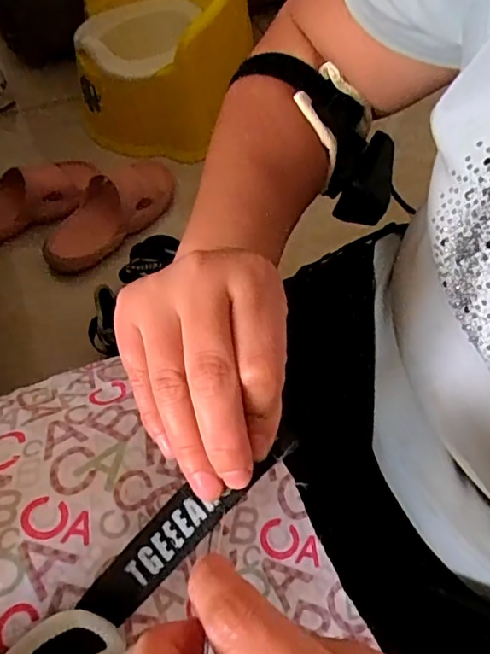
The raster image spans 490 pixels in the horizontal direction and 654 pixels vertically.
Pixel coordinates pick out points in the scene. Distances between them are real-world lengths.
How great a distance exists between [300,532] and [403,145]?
40.9 centimetres

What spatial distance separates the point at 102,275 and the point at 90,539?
24.52 inches

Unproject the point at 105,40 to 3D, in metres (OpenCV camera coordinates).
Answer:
(-0.249, -0.511, 0.917)

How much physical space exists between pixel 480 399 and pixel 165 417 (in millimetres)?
139

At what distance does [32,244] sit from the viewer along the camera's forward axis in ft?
2.745

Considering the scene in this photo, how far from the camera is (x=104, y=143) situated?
0.947m

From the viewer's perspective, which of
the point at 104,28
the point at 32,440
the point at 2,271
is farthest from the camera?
the point at 104,28

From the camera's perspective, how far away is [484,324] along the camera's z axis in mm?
223

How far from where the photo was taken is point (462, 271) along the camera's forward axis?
8.90 inches

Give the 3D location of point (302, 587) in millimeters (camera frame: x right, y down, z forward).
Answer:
(26, 120, 256)

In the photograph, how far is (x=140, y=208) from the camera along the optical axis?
86.8 centimetres

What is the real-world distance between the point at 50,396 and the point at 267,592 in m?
0.145

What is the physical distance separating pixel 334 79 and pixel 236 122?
71mm

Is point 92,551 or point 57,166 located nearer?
point 92,551

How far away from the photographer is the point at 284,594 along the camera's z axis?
25.1 cm

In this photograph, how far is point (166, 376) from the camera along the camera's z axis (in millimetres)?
202

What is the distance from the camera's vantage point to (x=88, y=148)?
0.932 meters

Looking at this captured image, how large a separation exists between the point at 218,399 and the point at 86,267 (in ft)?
2.238

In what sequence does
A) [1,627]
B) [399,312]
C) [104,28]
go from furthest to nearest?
1. [104,28]
2. [399,312]
3. [1,627]

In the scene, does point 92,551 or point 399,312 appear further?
point 399,312

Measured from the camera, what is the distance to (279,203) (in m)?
0.311

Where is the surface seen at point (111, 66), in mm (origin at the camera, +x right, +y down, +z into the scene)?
(-216, -422, 833)

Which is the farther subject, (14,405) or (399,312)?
(399,312)
